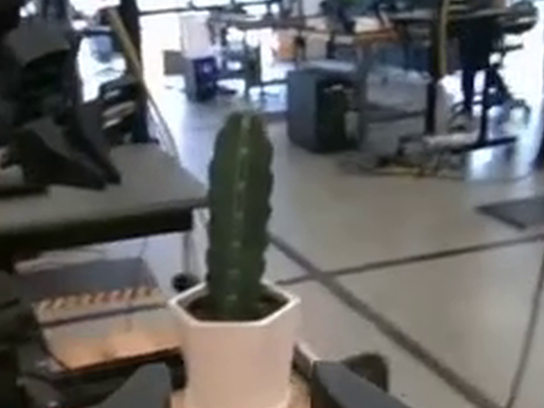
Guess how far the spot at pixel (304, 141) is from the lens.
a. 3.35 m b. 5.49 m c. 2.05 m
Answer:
b
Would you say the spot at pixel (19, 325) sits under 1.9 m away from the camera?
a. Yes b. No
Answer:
a
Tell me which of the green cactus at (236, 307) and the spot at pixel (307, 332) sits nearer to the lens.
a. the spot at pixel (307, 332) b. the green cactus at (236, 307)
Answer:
b
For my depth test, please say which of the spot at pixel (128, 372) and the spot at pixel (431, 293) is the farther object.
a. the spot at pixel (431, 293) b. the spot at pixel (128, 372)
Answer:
a
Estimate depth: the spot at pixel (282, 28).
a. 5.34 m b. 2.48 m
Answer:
a
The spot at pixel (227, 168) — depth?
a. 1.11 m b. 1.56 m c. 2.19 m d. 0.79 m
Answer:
d
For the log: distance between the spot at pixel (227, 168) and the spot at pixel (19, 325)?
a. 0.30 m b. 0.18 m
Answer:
a
